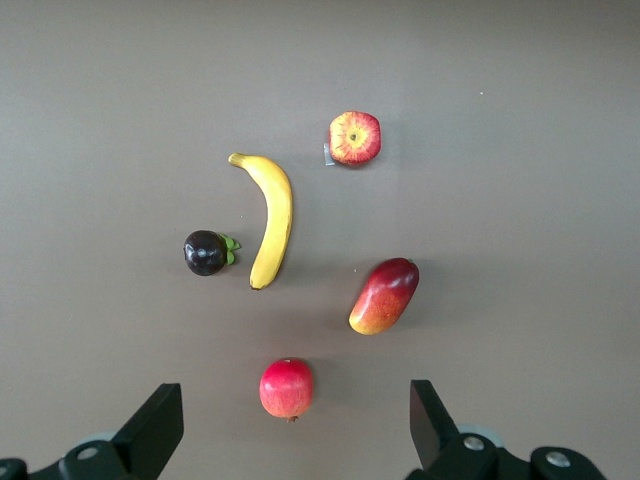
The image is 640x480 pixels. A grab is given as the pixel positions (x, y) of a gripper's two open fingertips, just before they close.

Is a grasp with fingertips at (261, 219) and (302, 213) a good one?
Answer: Yes

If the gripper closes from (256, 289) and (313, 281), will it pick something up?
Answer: No

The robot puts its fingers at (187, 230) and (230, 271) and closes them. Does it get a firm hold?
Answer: Yes

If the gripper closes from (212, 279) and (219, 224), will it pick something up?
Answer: Yes

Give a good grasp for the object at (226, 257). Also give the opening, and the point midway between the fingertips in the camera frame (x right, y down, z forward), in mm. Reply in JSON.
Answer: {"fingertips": [[196, 223], [225, 275]], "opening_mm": 83, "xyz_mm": [-155, 7, 538]}

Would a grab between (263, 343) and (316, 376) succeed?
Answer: No

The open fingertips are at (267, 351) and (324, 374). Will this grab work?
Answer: No

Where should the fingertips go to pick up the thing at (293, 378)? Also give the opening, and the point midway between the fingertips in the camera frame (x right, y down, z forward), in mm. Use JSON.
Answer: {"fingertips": [[256, 379], [317, 394]], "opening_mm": 90, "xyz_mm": [-52, 205, 554]}

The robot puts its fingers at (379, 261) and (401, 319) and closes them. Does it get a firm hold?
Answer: Yes

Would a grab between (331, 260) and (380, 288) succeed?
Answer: No

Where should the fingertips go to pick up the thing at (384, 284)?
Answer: [[357, 283], [409, 308]]

